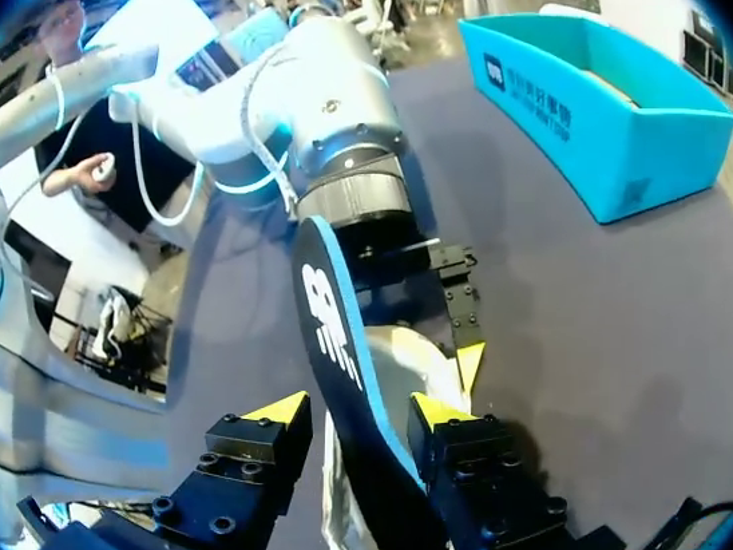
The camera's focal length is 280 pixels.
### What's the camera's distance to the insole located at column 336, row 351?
120 millimetres or so.

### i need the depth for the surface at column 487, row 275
The depth is 249 millimetres.

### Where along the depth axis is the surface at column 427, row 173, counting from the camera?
The camera is 345 millimetres from the surface at column 427, row 173.

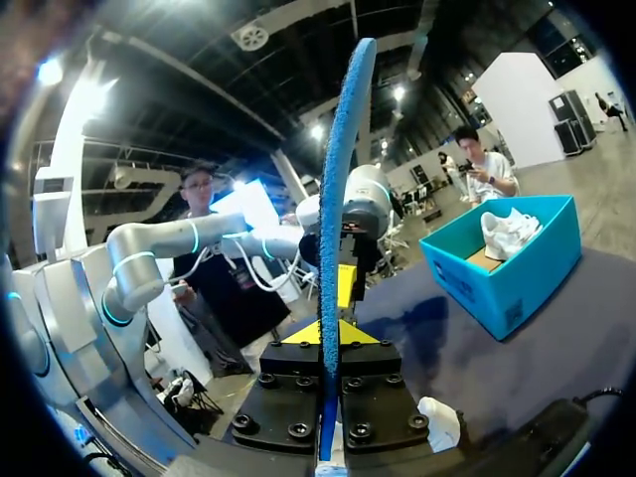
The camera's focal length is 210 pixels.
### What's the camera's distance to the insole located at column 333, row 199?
66 millimetres or so.

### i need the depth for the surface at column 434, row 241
The depth is 579 millimetres.

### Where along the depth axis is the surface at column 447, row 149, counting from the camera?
The camera is 5749 millimetres from the surface at column 447, row 149.

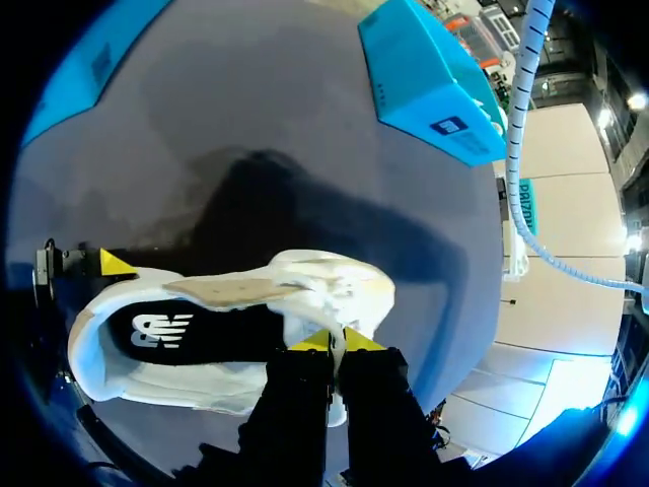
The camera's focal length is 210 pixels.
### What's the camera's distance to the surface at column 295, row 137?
215 millimetres or so.

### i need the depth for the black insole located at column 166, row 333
The depth is 116 millimetres.

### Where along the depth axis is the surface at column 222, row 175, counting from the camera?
The camera is 175 millimetres from the surface at column 222, row 175.

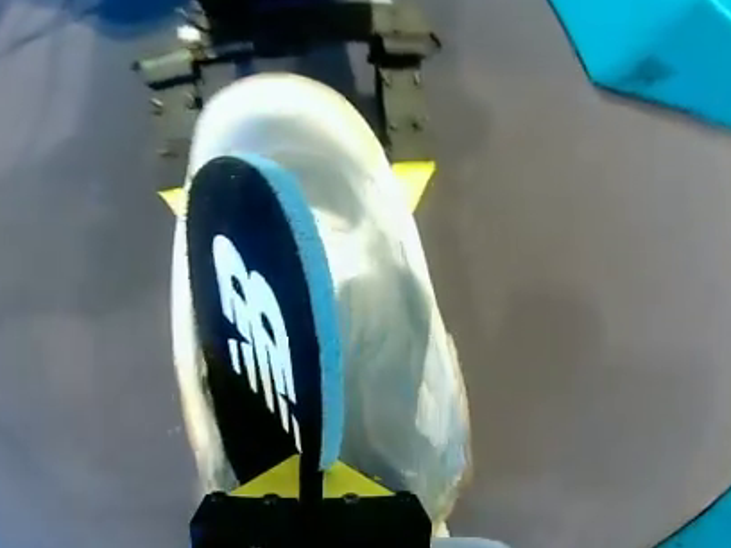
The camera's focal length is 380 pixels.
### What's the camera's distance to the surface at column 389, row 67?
150 millimetres or so.

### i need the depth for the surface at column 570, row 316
The depth is 214 millimetres.

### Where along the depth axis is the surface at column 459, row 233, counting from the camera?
The camera is 210 millimetres from the surface at column 459, row 233.

